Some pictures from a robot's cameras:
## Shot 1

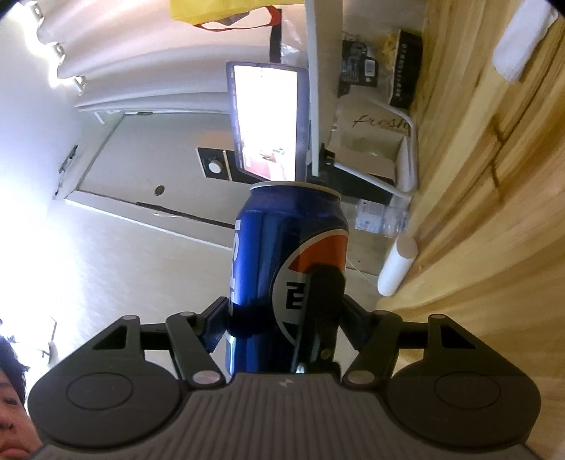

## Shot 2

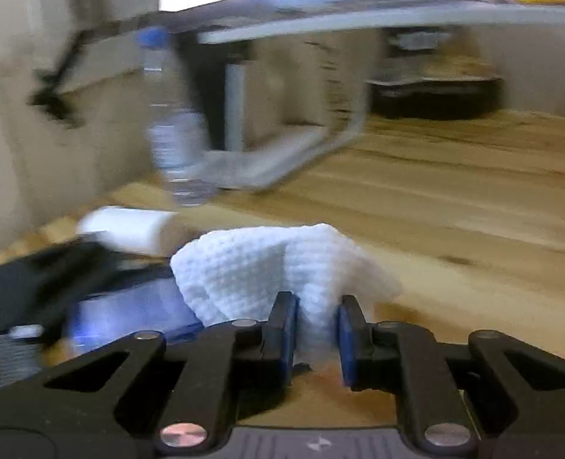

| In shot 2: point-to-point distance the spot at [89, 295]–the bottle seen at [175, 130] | 35.6 centimetres. |
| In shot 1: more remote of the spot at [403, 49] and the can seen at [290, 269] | The spot at [403, 49]. |
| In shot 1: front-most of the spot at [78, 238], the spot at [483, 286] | The spot at [483, 286]. |
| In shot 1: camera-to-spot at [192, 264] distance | 76.4 centimetres. |
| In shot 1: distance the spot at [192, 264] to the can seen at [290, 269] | 71.8 centimetres. |
